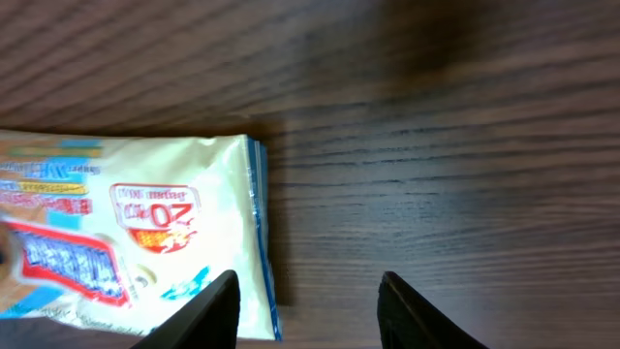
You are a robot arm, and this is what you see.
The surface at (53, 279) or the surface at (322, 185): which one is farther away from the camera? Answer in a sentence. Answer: Of the surface at (53, 279) and the surface at (322, 185), the more remote from the camera is the surface at (53, 279).
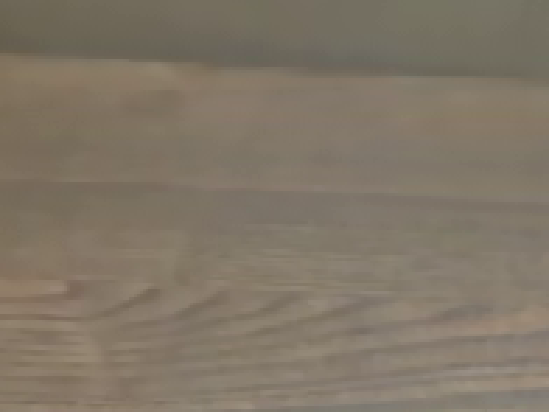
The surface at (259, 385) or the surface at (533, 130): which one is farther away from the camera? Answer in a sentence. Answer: Of the surface at (259, 385) and the surface at (533, 130), the more remote from the camera is the surface at (533, 130).
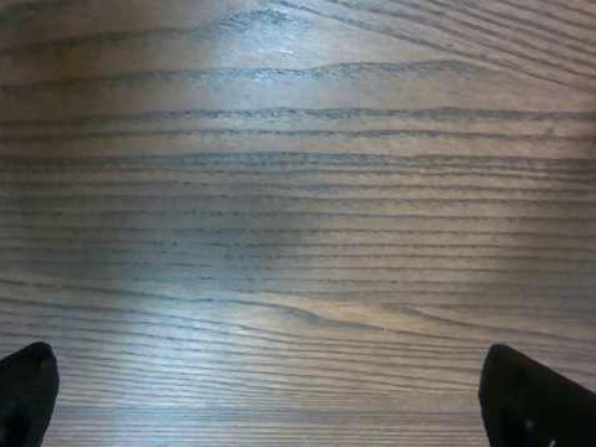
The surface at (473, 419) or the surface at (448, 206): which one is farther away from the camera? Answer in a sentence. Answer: Of the surface at (473, 419) and the surface at (448, 206), the more remote from the camera is the surface at (473, 419).
